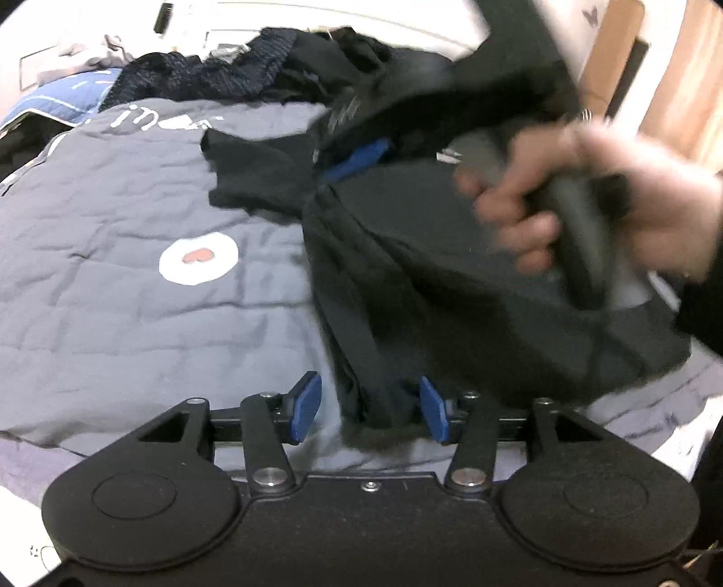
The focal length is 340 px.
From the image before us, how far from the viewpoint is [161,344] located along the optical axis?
189 millimetres

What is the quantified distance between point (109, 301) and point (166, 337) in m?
0.07

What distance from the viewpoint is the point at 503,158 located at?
142 mm

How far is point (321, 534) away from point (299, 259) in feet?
0.82

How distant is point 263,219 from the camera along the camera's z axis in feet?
1.01

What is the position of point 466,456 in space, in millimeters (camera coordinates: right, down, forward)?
(21, 35, 67)

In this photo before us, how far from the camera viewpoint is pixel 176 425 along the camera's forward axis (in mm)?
77

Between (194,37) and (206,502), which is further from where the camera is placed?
(194,37)

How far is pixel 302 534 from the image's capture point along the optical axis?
46mm

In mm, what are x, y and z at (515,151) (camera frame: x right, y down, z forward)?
(64, -64, 128)

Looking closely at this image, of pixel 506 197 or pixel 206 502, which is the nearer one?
pixel 206 502

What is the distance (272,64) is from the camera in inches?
24.27

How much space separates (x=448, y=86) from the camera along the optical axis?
115 mm

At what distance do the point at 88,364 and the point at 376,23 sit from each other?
1.85 meters

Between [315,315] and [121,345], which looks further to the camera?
[315,315]

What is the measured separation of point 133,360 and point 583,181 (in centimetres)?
26.6

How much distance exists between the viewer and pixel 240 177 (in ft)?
1.07
